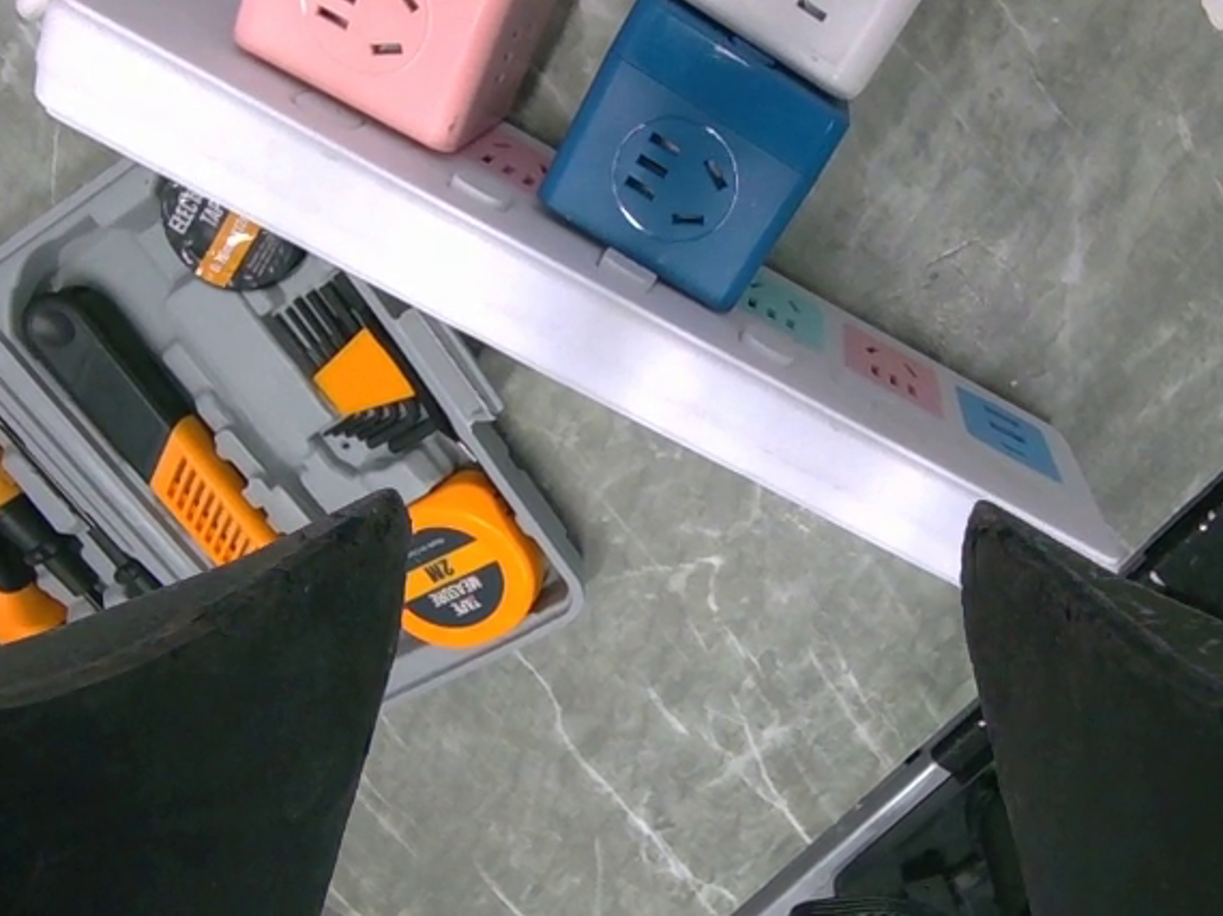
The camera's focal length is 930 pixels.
width of the blue cube plug (mm)? No need to be exact.
=> My estimate is 58 millimeters.
So how far is the orange tape measure at (475, 556) from the grey tool tray at (97, 245) (mm)? No need to be exact.
=> Close to 163 millimeters.
